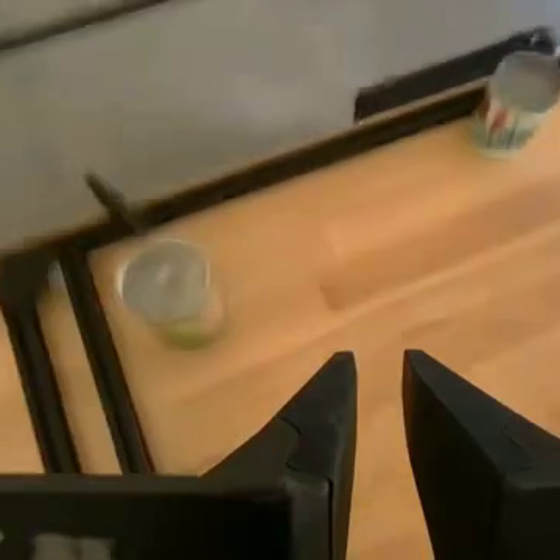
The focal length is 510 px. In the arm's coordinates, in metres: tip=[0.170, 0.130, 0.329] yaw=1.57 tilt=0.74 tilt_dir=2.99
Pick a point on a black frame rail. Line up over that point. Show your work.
Black frame rail: pixel (19, 266)
Where the gripper would land: (287, 456)
Error right in the picture ≈ -0.243 m
Error up in the picture ≈ 0.156 m
Picture right, in the arm's axes = (cos(yaw), sin(yaw)) = (cos(1.57), sin(1.57)) = (0.001, 1.000)
Picture up, in the arm's axes = (-sin(yaw), cos(yaw)) = (-1.000, 0.001)
Move = error right × picture right + error up × picture up = -0.243 × (0.001, 1.000) + 0.156 × (-1.000, 0.001) = (-0.156, -0.243) m
Goal = tip + move = (0.170, 0.130) + (-0.156, -0.243) = (0.014, -0.113) m
Length of the move = √((-0.156)² + (-0.243)²) = 0.289 m
Lined up before the move (within 0.02 m)? 0.289 ≥ 0.02, so no
